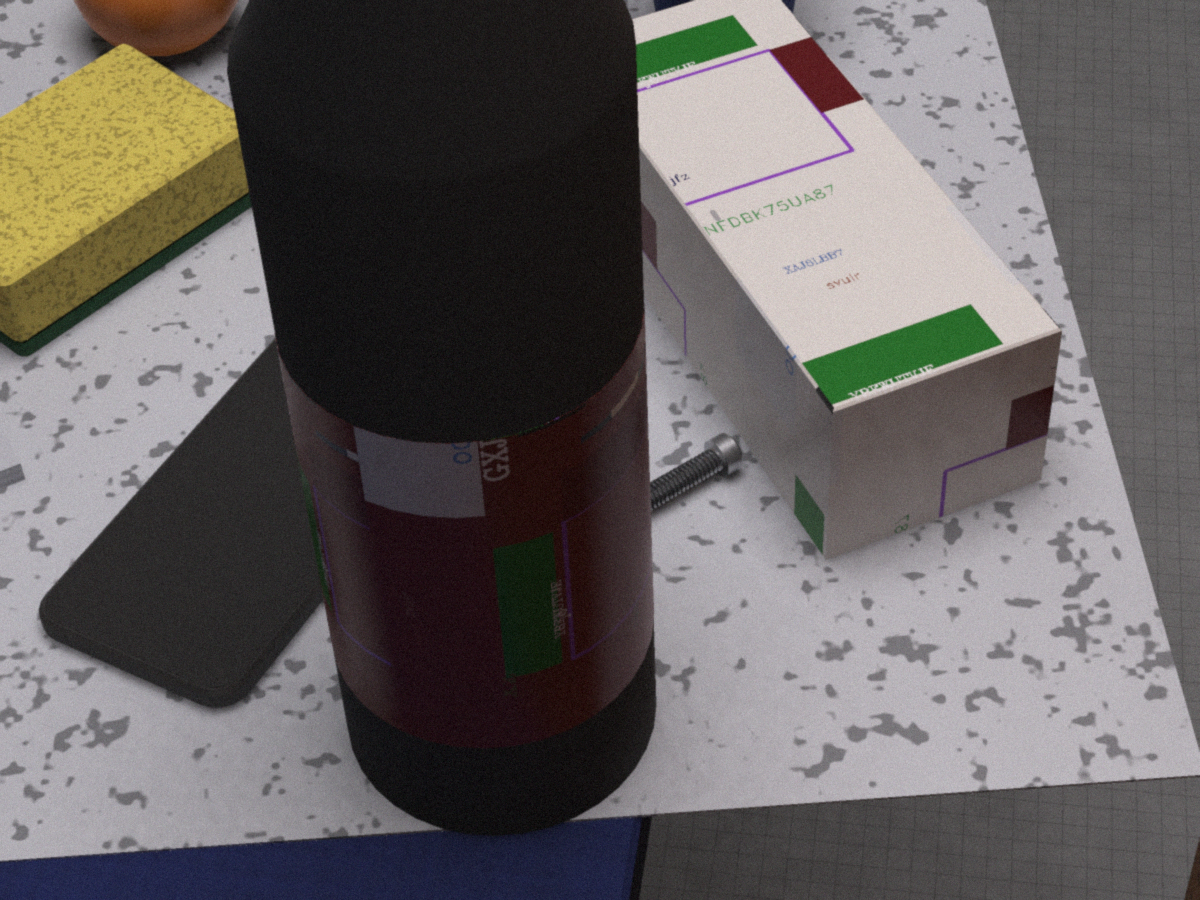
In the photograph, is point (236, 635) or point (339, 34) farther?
point (236, 635)

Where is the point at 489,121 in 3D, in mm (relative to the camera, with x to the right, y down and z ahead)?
(-22, -66, 492)

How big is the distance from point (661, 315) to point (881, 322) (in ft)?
0.37

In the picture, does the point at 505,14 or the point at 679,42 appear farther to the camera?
the point at 679,42

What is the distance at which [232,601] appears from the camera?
2.336ft

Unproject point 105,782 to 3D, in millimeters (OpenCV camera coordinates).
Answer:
(-138, 93, 679)

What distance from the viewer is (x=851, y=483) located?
27.74 inches

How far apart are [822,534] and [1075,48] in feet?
5.05

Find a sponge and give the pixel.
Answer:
(107,189)

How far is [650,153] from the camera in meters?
0.76

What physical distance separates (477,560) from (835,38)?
384 millimetres

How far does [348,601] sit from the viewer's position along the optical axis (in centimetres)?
61.2

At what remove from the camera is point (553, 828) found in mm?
664

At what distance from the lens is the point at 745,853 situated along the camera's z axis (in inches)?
62.80

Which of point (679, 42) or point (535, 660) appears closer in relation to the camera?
point (535, 660)

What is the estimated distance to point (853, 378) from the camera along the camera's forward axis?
2.252ft

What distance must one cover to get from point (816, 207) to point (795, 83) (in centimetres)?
6.0

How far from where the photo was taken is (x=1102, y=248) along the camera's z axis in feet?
6.51
